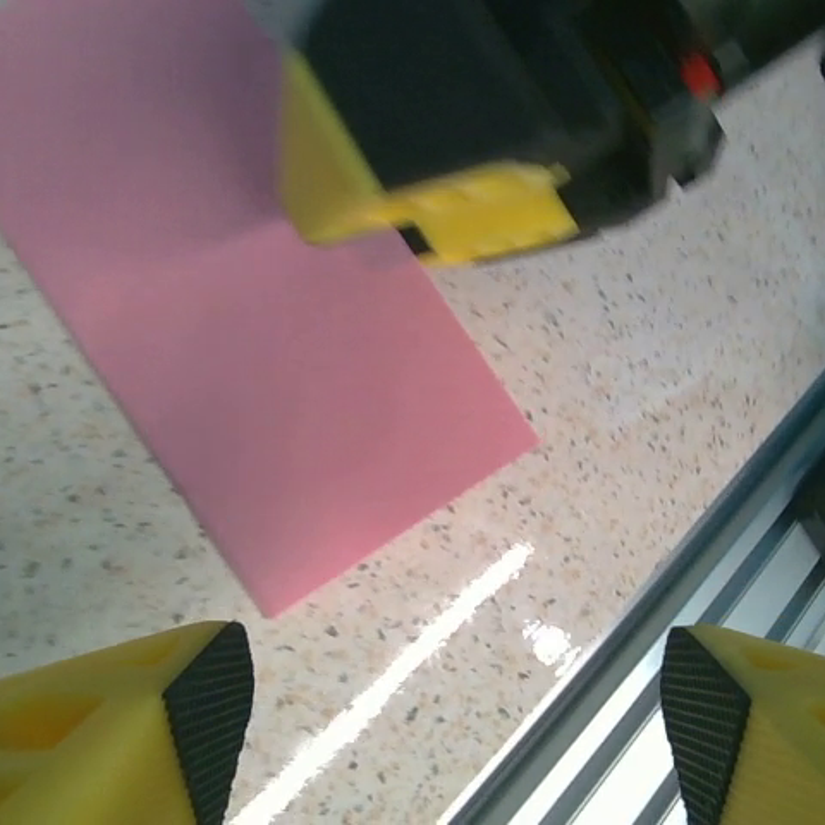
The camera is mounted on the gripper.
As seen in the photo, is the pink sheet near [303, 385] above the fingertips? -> Yes.
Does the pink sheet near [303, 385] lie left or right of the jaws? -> In this image, the pink sheet sits on the gripper's left.
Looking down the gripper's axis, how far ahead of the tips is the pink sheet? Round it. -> The axial distance from the jaws to the pink sheet is 5 inches.
